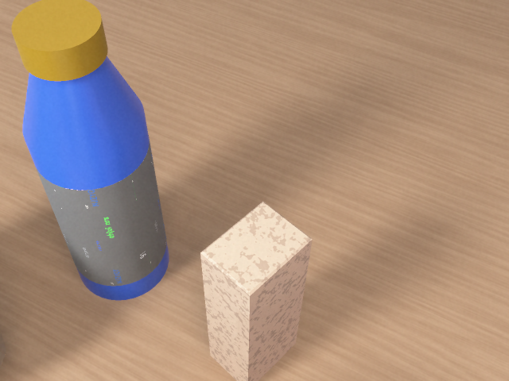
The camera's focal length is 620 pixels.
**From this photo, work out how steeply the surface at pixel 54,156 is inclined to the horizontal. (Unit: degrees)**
70

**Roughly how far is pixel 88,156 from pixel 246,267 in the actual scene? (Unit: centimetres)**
7.2

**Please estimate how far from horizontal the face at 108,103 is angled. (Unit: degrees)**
70

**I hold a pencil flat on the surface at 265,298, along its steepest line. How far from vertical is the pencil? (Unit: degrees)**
0

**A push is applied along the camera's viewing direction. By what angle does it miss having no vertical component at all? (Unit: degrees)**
52

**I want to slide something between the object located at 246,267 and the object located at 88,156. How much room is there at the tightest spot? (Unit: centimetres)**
4.8

